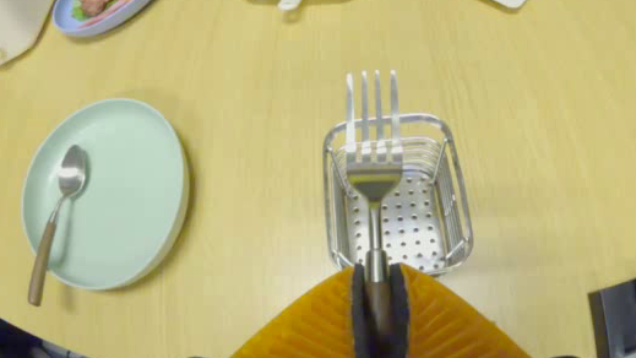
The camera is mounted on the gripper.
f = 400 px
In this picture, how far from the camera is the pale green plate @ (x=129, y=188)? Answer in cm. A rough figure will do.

About 34 cm.

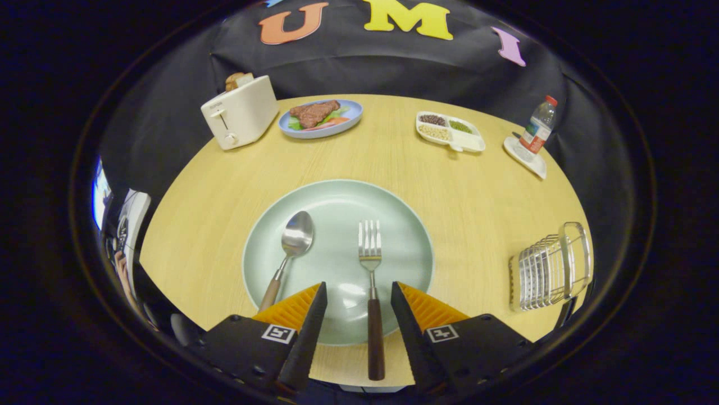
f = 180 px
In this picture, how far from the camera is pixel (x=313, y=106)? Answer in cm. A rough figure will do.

About 38 cm.

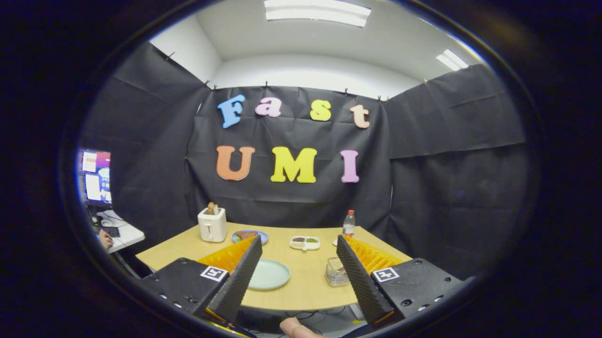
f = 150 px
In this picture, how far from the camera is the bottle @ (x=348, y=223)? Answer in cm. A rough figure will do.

About 71 cm.

